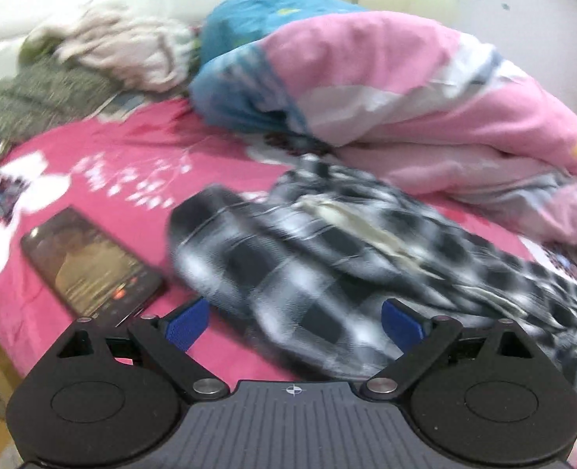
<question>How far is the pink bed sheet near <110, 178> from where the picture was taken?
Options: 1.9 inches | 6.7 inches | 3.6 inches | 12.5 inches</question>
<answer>12.5 inches</answer>
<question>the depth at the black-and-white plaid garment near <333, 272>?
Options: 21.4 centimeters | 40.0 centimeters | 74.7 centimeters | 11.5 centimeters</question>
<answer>21.4 centimeters</answer>
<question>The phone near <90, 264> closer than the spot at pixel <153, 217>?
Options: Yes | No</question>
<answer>Yes</answer>
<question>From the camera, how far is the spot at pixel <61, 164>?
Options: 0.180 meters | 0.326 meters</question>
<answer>0.326 meters</answer>
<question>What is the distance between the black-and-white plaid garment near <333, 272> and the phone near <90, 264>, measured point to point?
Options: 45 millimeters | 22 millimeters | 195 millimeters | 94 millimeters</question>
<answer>195 millimeters</answer>
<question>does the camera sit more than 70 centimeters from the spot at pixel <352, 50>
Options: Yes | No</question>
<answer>No</answer>
